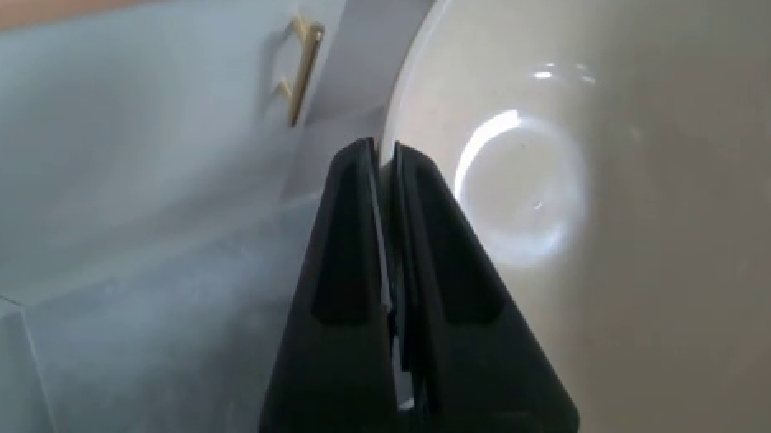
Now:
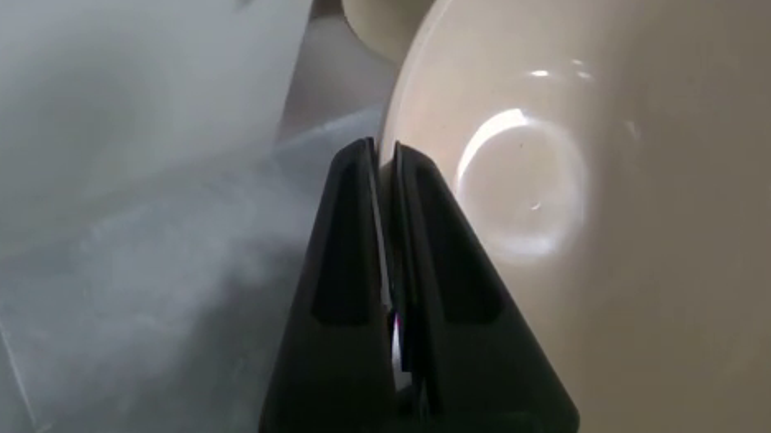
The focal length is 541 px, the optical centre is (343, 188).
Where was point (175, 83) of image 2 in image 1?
[200, 172]
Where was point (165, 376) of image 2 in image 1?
[174, 408]
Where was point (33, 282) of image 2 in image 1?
[64, 321]
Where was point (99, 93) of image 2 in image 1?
[144, 182]
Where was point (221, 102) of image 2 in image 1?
[235, 181]
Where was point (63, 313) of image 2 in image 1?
[88, 349]
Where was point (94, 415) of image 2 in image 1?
out of view
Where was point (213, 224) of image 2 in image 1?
[221, 274]
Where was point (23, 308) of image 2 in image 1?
[54, 344]
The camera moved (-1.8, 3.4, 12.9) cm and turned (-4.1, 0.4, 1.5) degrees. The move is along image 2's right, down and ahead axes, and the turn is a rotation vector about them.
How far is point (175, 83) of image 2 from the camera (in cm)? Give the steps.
Match in image 1: (200, 172)
Lens distortion: small
Corrected for the turn = (200, 172) rotated by (4.1, -0.4, -1.5) degrees = (194, 137)
Parallax in y = 137 - 83 = 54 px
Pixels from centre = 137 - 188 = -51 px
Depth = (focal length * move down - pixels from centre * move ahead) / parallax = (541 * 3.4 - (-51) * 12.9) / 54 = (1839.4 - (-657.9)) / 54 = 2497.3 / 54 = 46.2 cm
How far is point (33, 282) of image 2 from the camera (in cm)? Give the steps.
Match in image 1: (64, 321)
Lens distortion: small
Corrected for the turn = (64, 321) rotated by (4.1, -0.4, -1.5) degrees = (67, 288)
Parallax in x = 67 - 33 = 34 px
Pixels from centre = 67 - 343 = -276 px
Depth = (focal length * move right - pixels from centre * move ahead) / parallax = (541 * (-1.8) - (-276) * 12.9) / 34 = (-973.8 - (-3560.4)) / 34 = 2586.6 / 34 = 76.1 cm
